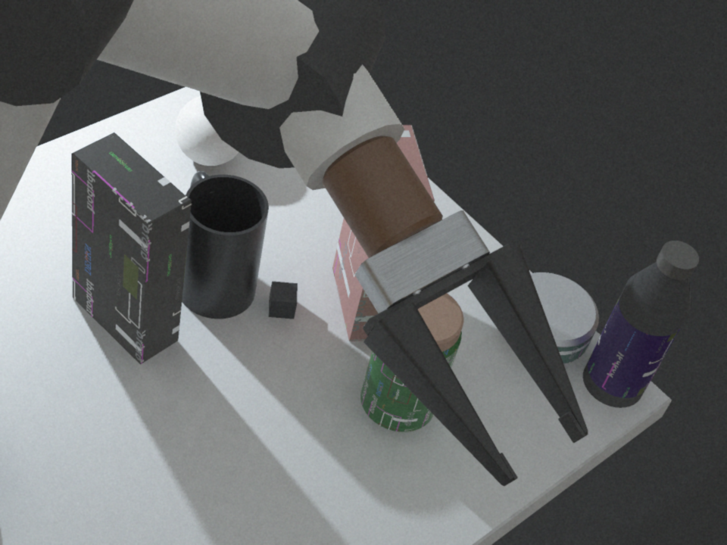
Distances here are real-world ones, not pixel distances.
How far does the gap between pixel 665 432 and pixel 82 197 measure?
1465 mm

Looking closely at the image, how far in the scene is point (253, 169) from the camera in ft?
4.00

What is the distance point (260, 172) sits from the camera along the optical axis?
3.992ft

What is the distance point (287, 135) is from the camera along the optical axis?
73.0 centimetres

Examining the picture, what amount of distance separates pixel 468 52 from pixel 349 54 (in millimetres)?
2124

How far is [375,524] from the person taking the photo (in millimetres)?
982

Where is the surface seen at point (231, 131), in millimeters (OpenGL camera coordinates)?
(-78, 83, -745)

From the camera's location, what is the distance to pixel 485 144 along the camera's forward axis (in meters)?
2.61

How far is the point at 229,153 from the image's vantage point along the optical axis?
3.871ft

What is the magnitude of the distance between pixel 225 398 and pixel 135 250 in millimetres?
158

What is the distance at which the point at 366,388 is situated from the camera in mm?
1032

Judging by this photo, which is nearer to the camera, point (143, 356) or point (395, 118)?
point (395, 118)

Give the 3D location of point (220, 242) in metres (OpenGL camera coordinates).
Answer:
(-0.115, 0.024, -1.017)

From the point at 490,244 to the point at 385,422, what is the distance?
9.89 inches

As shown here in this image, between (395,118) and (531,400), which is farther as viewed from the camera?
(531,400)

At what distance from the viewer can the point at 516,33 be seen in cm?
288.1

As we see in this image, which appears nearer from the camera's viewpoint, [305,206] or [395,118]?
[395,118]

